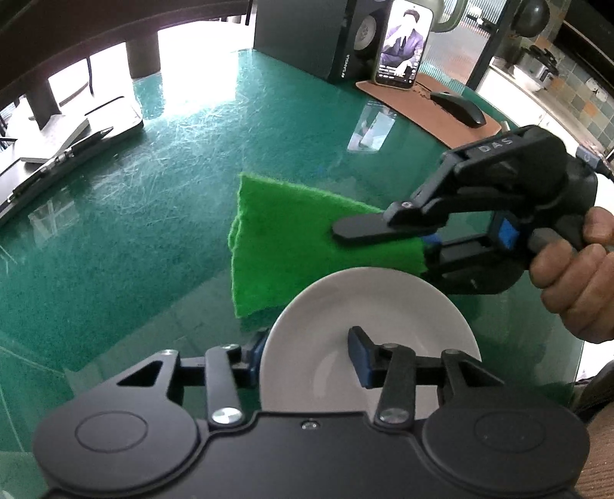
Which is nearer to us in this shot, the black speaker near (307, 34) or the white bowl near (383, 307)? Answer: The white bowl.
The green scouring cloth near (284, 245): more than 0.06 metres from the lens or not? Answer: Yes.
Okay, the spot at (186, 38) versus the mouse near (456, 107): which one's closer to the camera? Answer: The mouse near (456, 107).
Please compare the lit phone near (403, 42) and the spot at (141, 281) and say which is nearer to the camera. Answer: The spot at (141, 281).
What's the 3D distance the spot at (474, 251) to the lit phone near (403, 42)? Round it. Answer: Approx. 0.37 metres.
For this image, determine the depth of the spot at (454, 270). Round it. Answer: Approx. 0.16 metres.
